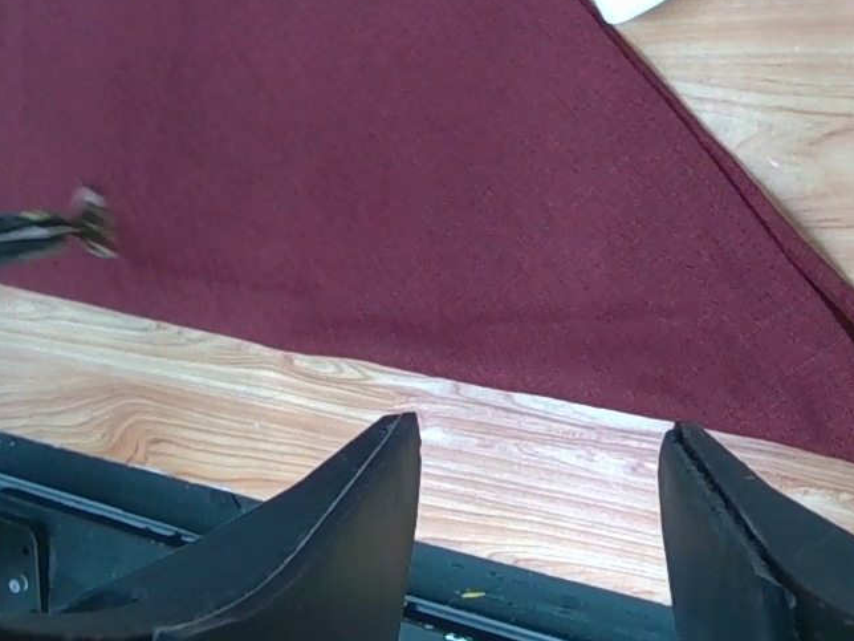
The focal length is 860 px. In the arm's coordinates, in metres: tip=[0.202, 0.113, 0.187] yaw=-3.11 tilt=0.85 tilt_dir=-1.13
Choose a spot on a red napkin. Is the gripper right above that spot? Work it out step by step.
Red napkin: at (275, 43)
Spot straight below the gripper: (746, 323)
Offset right in the image: about -0.210 m
Offset up in the image: about 0.119 m
Image right, in the arm's axes = (cos(yaw), sin(yaw)) = (cos(-3.11), sin(-3.11)) = (-1.000, -0.032)
Image up, in the arm's axes = (-sin(yaw), cos(yaw)) = (0.032, -1.000)
Move = offset right * image right + offset up * image up = -0.210 * (-1.000, -0.032) + 0.119 * (0.032, -1.000) = (0.214, -0.112) m
Goal = tip + move = (0.202, 0.113) + (0.214, -0.112) = (0.416, 0.001) m
Length of the move = sqrt(0.214^2 + (-0.112)^2) = 0.242 m
Lined up (within 0.02 m)? 0.242 >= 0.02, so no
